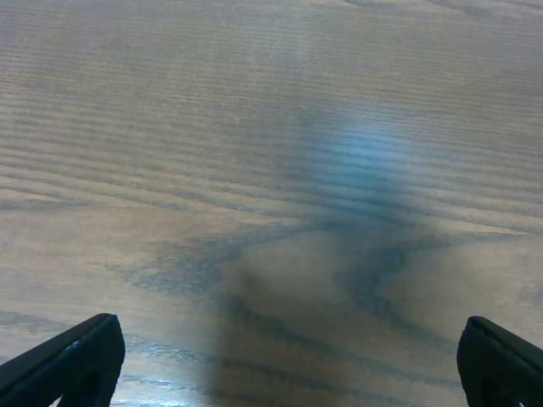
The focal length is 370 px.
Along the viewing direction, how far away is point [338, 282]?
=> 7.6 inches.
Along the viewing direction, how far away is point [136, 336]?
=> 7.3 inches.
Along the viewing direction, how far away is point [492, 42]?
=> 10.4 inches.
